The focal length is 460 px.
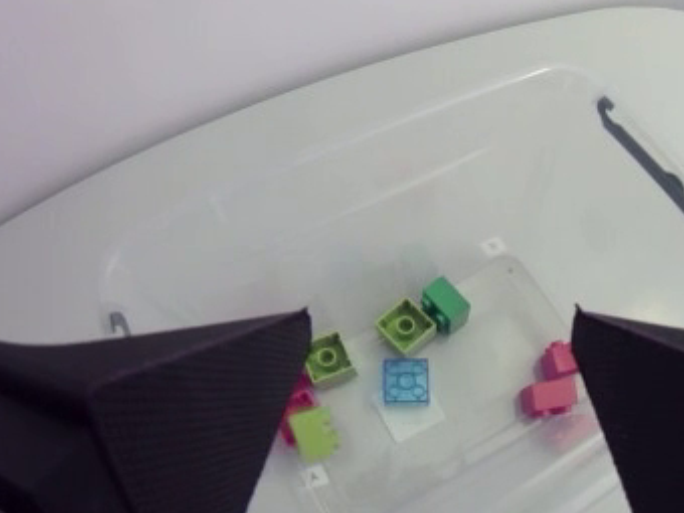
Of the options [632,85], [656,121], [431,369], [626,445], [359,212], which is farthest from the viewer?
[632,85]

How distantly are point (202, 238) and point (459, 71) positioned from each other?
386 millimetres

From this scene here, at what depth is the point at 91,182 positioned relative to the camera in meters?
0.477

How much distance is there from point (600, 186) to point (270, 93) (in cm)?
38.6

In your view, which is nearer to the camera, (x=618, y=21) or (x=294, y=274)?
(x=294, y=274)

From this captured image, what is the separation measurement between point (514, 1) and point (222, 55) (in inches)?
14.48

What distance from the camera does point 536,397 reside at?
0.274 metres

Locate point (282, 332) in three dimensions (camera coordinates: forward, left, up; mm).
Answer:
(99, 13, -17)

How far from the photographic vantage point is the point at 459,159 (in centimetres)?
24.4

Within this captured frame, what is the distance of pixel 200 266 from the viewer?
22.5 cm

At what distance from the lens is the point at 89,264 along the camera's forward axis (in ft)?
1.387

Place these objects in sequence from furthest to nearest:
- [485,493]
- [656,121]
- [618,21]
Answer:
[618,21] → [656,121] → [485,493]

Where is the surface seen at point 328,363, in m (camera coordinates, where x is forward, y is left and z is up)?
(0.329, 0.011, -0.078)

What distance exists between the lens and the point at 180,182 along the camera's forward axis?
0.454m

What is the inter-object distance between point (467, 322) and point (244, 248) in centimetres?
19.2

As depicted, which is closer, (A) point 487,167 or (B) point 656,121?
(A) point 487,167

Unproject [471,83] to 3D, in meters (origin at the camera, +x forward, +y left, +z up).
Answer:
(0.464, -0.140, 0.192)

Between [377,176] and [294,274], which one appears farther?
[294,274]

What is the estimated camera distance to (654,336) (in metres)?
0.065

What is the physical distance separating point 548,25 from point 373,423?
53.0 centimetres

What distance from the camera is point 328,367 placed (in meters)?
0.322

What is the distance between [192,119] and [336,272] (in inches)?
12.62

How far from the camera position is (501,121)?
0.768ft
